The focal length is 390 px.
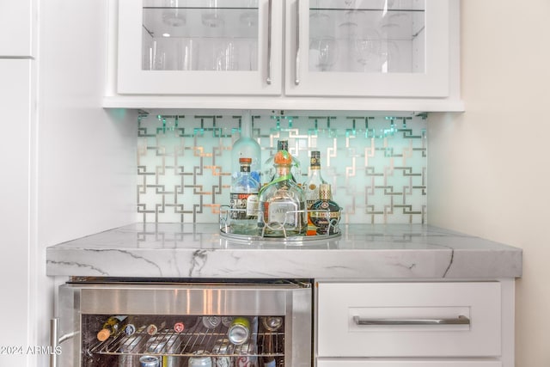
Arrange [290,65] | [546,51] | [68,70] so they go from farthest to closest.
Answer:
[290,65] → [68,70] → [546,51]

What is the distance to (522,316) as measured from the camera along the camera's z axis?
0.90m

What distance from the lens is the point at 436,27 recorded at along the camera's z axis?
1234mm

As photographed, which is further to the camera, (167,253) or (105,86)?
(105,86)

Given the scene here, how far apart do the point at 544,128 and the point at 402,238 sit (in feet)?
1.48

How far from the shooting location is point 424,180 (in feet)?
5.02

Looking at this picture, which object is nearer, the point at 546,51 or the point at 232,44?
the point at 546,51

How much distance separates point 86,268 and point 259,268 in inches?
15.9

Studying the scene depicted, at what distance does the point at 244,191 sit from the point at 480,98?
0.77 metres

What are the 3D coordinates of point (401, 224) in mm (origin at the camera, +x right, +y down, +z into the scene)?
(492, 160, 1505)

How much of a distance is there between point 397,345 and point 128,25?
1192mm

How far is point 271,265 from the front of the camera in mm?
908

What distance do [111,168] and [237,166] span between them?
17.5 inches

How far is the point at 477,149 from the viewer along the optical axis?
1155mm

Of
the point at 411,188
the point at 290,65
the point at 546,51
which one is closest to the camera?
the point at 546,51

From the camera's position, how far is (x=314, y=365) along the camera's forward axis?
91 cm

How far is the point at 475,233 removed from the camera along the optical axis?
3.79ft

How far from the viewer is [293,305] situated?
2.92 feet

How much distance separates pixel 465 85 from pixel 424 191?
46 centimetres

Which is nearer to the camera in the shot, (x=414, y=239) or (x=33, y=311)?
(x=33, y=311)

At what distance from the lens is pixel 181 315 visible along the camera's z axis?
90 cm

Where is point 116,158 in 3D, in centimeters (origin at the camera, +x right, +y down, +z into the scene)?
(-54, -8, 132)

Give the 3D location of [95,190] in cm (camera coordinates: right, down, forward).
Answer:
(-54, 2, 117)
